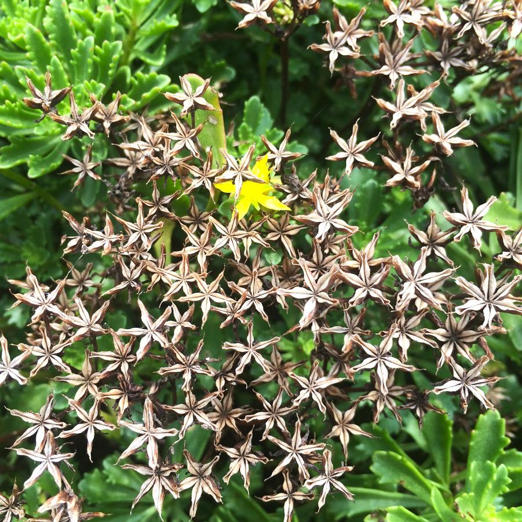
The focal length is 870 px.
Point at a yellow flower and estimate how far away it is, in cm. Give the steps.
Location: (254, 190)
Endpoints: (216, 188), (273, 188)
Size in pixels = 273 - 216 = 57 px
Actual size ~ 1.3 cm
Depth = focal length * actual size / size in pixels = 870 * 1.3 / 57 = 19.8 cm
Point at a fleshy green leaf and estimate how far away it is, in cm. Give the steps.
Location: (210, 121)
Endpoints: (196, 74), (220, 164)
Size in pixels = sqrt((220 - 196)**2 + (164 - 74)**2) = 93 px
Actual size ~ 2.3 cm
Depth = focal length * actual size / size in pixels = 870 * 2.3 / 93 = 21.5 cm
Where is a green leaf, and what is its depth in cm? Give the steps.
Location: (371, 502)
Endpoints: (328, 505), (424, 502)
Size in pixels = sqrt((424 - 328)**2 + (505 - 502)**2) = 96 px
Actual size ~ 2.5 cm
Depth = focal length * actual size / size in pixels = 870 * 2.5 / 96 = 22.7 cm
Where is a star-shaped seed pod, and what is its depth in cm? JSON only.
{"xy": [76, 119], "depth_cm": 20.5}
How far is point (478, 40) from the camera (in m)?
0.21
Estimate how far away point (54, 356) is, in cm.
19.2
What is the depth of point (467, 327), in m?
0.19
